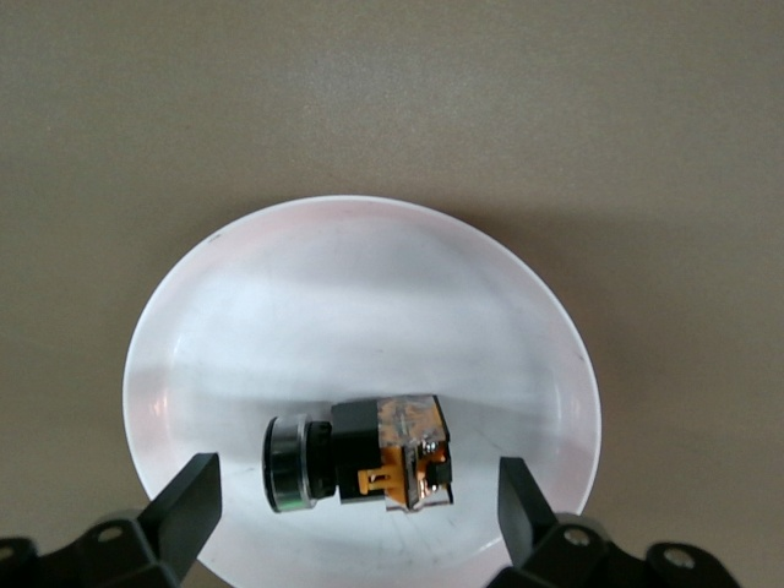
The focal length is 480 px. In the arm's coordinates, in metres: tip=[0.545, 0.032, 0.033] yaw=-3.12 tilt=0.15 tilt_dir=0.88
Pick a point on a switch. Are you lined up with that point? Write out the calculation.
Switch: pixel (355, 464)
Spot straight below the gripper: (364, 467)
Offset right in the image ≈ -0.003 m
Offset up in the image ≈ 0.001 m
Image right, in the arm's axes = (cos(yaw), sin(yaw)) = (cos(-3.12), sin(-3.12)) = (-1.000, -0.022)
Image up, in the arm's axes = (-sin(yaw), cos(yaw)) = (0.022, -1.000)
Move = offset right · image right + offset up · image up = -0.003 · (-1.000, -0.022) + 0.001 · (0.022, -1.000) = (0.003, -0.001) m
Goal = tip + move = (0.545, 0.032) + (0.003, -0.001) = (0.548, 0.031) m
Distance to move = √(0.003² + (-0.001)²) = 0.003 m
Lined up (within 0.02 m)? 0.003 < 0.02, so yes
